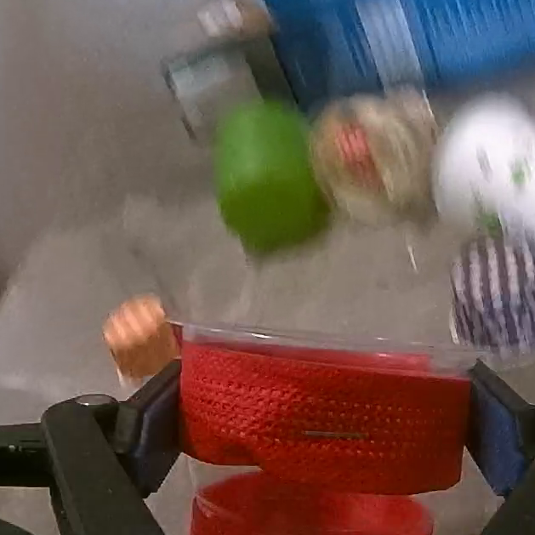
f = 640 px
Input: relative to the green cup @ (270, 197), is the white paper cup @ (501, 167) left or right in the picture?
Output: right
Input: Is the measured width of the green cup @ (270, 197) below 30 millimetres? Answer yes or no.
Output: no
